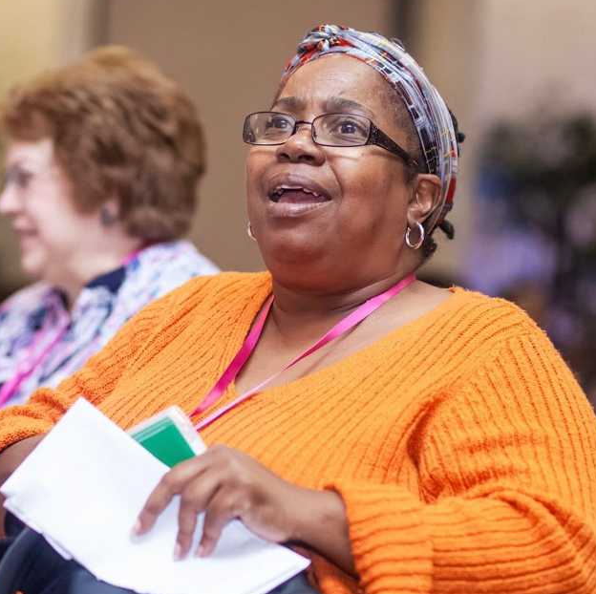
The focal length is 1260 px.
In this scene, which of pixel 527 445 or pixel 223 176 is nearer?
pixel 527 445

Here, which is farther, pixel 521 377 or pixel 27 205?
pixel 27 205

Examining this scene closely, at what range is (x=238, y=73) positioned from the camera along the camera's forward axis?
7.45 m

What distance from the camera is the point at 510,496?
4.91 ft

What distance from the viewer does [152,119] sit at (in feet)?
9.68

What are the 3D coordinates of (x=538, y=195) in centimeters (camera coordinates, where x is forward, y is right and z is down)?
(1075, 203, -86)

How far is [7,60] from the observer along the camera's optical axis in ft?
34.5

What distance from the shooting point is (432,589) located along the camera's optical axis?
1.44 m

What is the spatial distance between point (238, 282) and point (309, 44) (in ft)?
1.46

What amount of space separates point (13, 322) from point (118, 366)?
106 centimetres

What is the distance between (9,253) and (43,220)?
733 cm

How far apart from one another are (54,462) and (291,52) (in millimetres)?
5953

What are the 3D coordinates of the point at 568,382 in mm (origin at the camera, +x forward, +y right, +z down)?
(1670, 356, 112)

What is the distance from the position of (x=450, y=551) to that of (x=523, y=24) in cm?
1074

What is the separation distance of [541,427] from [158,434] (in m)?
0.48

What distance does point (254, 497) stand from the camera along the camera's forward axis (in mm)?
1403

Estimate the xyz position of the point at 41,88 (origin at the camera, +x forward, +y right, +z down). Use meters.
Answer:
(2.96, -0.60, -0.49)

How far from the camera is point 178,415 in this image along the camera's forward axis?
148cm

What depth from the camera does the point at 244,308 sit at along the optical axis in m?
2.07

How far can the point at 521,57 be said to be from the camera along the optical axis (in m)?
11.6

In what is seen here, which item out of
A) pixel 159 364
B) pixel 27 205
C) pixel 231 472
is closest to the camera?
pixel 231 472

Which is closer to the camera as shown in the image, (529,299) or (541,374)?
(541,374)

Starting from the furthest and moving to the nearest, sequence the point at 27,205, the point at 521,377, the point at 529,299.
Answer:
1. the point at 529,299
2. the point at 27,205
3. the point at 521,377
